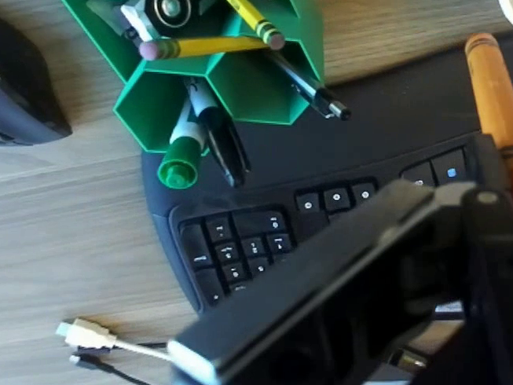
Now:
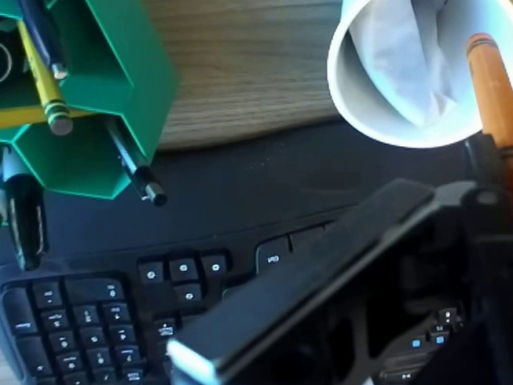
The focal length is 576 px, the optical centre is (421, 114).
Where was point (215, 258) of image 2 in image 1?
[364, 186]
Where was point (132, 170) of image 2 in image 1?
[311, 93]
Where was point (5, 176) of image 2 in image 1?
[196, 110]
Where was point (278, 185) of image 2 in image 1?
[419, 112]
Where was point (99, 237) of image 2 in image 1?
[261, 173]
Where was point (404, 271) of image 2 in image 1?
on the gripper
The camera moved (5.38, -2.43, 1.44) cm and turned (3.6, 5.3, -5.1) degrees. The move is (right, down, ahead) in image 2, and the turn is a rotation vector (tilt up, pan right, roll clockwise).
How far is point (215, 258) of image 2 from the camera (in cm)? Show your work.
Same point in image 1: (364, 186)
Lens distortion: small
With the camera's turn undone = (364, 186) rotated by (-3.6, -5.3, 5.1) degrees = (301, 216)
Shift in x = 301 − 215 = 86 px
Pixels from centre = 301 − 421 = -120 px
Depth = (focal length × move right − pixels from centre × move ahead) / shift = (576 × 5.38 − (-120) × 1.44) / 86 = (3098.88 − (-172.8)) / 86 = 3271.68 / 86 = 38.0 cm
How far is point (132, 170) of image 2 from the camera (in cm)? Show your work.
Same point in image 1: (311, 93)
Lens distortion: small
With the camera's turn undone = (311, 93) rotated by (-3.6, -5.3, 5.1) degrees = (256, 117)
Shift in x = 256 − 132 = 124 px
Pixels from centre = 256 − 421 = -165 px
Depth = (focal length × move right − pixels from centre × move ahead) / shift = (576 × 5.38 − (-165) × 1.44) / 124 = (3098.88 − (-237.6)) / 124 = 3336.48 / 124 = 26.9 cm
